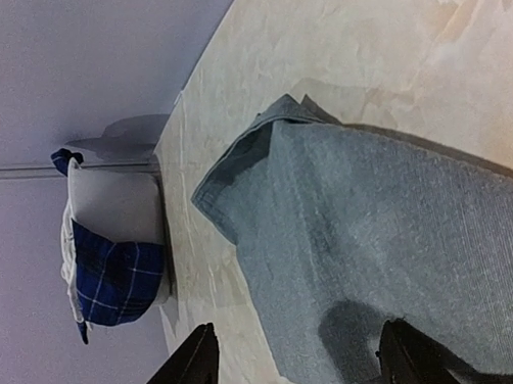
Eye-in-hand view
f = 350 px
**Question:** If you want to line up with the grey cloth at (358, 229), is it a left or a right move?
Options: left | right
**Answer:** right

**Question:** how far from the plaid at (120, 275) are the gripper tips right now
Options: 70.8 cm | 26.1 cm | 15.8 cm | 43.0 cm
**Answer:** 43.0 cm

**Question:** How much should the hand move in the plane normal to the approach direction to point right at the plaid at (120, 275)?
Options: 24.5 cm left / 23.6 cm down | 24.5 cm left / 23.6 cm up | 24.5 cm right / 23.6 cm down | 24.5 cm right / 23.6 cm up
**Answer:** 24.5 cm left / 23.6 cm down

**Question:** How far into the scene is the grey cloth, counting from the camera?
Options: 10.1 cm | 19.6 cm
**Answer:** 10.1 cm

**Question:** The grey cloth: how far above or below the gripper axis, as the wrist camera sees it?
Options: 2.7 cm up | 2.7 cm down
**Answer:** 2.7 cm up

